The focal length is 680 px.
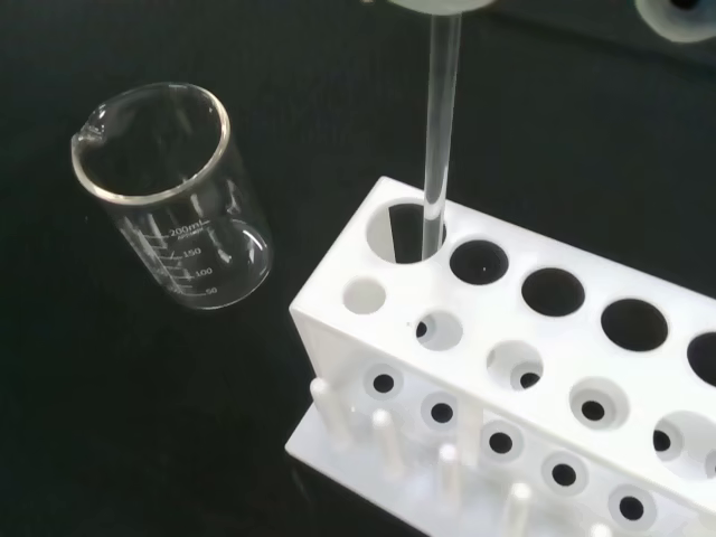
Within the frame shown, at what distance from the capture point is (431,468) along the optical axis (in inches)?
11.91

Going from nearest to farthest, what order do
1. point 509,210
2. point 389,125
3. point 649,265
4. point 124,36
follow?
point 649,265
point 509,210
point 389,125
point 124,36

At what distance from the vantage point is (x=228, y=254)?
1.088 feet

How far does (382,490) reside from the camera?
300 mm

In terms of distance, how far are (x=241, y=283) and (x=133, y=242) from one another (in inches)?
2.40

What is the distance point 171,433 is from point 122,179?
0.124m

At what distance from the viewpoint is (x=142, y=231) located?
0.981 ft

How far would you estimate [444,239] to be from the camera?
0.879ft

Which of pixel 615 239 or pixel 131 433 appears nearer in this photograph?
pixel 131 433

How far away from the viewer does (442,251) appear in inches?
10.24

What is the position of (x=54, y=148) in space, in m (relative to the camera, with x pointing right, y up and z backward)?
(-0.197, 0.078, -0.443)

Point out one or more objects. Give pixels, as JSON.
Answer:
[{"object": "glass rod", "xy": [439, 133]}, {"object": "beaker", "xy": [180, 200]}]

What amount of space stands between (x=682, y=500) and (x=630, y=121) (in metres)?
0.255

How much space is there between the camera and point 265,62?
466 mm

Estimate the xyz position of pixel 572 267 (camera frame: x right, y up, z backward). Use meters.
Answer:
(0.077, 0.001, -0.252)

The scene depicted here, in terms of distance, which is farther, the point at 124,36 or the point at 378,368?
the point at 124,36

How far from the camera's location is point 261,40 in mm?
478

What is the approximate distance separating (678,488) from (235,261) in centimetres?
21.7
